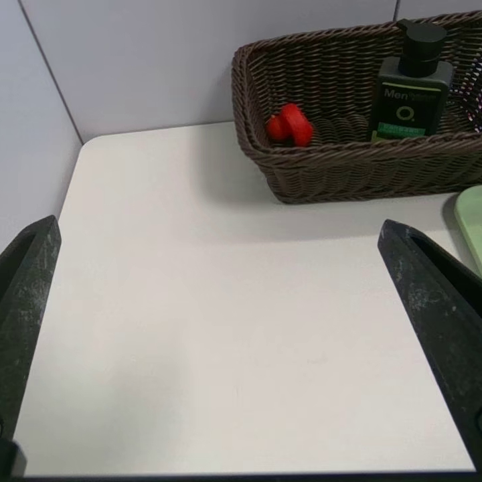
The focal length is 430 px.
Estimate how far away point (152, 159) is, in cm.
55.6
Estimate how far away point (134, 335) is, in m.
0.402
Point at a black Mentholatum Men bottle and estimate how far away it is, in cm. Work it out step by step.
Pixel: (414, 77)
Edges: (377, 78), (448, 90)
Apparent size = √((448 − 377)² + (90 − 78)²) = 72 px
Physical size ≈ 6.1 cm
Depth = focal length × physical size ÷ apparent size = 430 × 6.1 ÷ 72 = 36.4 cm
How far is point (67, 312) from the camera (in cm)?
43.1
